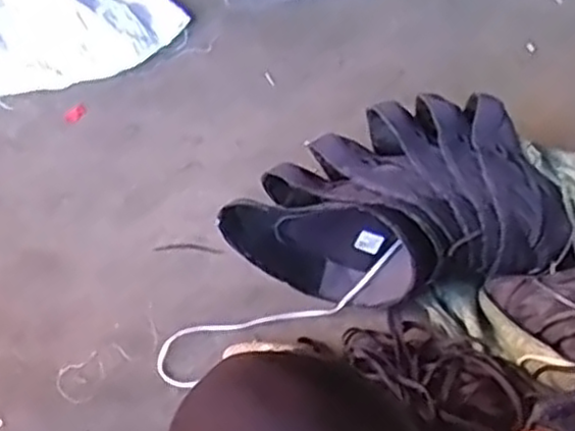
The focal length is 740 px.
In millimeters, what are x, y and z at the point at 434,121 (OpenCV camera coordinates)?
(168, -107, 863)

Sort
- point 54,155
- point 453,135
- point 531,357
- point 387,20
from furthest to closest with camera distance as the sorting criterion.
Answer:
point 387,20 → point 54,155 → point 453,135 → point 531,357

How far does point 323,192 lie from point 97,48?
18.40 inches

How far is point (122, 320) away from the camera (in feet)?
2.823

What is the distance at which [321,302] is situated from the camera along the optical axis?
2.999 ft

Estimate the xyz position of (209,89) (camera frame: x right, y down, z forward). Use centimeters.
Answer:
(-11.6, -18.8, 109.5)

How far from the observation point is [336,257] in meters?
0.915

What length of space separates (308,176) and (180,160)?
0.738 ft

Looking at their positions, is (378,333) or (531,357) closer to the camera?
(531,357)

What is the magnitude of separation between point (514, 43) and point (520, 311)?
62.5cm

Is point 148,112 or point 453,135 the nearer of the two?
point 453,135

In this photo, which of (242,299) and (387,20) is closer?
(242,299)

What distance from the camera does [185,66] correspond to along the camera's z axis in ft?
3.674

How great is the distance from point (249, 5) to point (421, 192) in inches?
20.41

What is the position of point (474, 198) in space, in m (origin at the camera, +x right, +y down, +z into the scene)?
(0.206, -0.019, 0.836)

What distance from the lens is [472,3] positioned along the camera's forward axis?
1.332m

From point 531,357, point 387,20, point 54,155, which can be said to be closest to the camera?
point 531,357

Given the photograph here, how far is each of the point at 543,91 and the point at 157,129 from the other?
665 mm

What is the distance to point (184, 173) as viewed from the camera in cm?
99.9

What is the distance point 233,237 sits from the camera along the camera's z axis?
864mm

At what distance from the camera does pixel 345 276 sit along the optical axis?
0.919 m

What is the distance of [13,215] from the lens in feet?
3.039

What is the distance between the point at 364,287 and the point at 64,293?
0.366m
